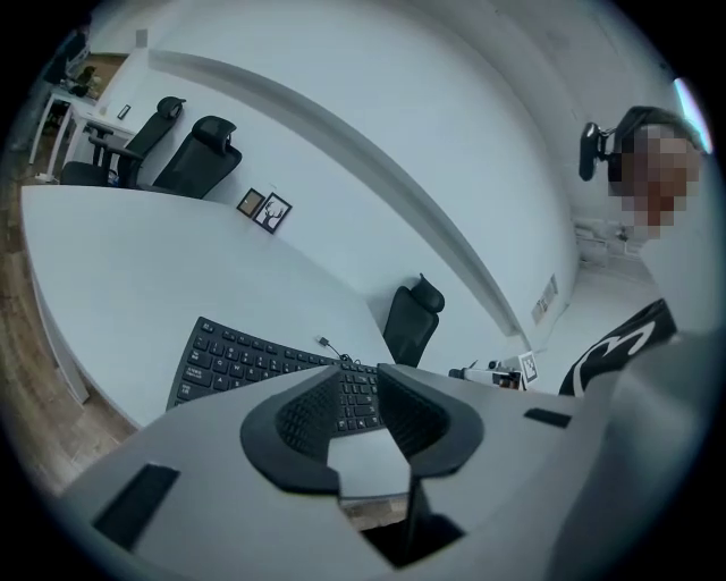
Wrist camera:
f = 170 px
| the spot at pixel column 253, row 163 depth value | 75.1 cm |
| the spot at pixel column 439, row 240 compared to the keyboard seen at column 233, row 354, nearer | The keyboard seen at column 233, row 354 |
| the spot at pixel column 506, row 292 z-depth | 117.9 cm |
